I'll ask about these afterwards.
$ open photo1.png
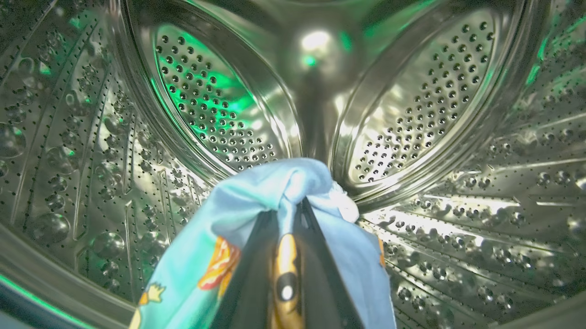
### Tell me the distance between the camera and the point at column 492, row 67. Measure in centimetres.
24.3

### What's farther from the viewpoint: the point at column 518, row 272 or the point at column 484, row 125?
point at column 484, row 125

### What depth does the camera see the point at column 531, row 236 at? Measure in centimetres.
18.2

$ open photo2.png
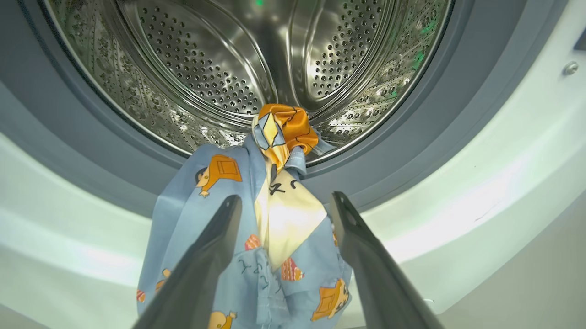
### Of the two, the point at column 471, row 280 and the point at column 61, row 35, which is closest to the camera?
point at column 61, row 35

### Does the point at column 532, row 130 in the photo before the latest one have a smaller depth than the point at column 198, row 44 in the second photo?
yes

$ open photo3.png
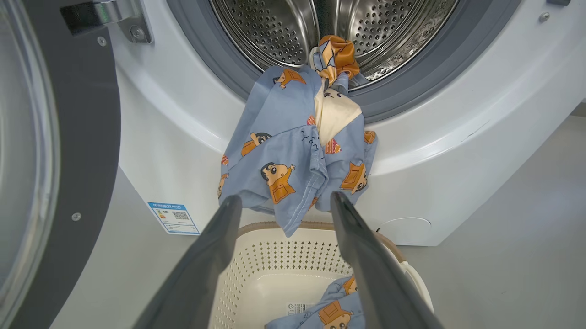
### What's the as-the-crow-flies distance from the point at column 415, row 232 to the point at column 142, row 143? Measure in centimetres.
47.5

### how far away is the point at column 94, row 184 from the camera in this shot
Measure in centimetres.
18.4

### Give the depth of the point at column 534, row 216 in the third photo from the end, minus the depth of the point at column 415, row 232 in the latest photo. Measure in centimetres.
-23.6

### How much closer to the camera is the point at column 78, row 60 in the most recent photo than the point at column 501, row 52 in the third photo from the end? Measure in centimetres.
8.4

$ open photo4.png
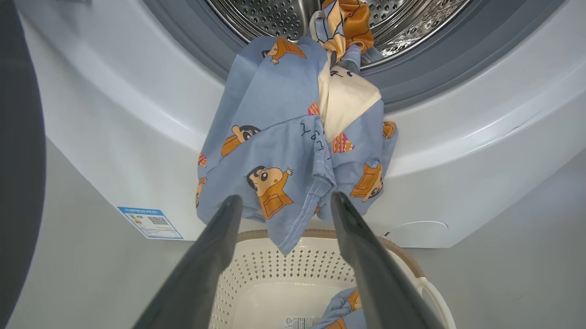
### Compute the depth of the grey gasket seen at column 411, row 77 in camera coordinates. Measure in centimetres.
18.9

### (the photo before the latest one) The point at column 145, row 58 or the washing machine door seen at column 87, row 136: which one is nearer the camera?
washing machine door seen at column 87, row 136

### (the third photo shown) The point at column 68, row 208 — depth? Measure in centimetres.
16.5

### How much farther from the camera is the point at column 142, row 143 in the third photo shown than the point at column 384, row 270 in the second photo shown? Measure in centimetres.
21.9

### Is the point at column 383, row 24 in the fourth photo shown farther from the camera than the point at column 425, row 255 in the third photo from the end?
yes

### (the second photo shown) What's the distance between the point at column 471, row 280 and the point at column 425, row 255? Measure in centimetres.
14.0

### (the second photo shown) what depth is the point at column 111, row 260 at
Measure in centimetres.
18.5

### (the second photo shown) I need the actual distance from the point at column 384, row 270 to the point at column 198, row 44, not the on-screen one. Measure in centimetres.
44.1

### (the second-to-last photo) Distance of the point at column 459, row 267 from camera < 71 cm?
yes

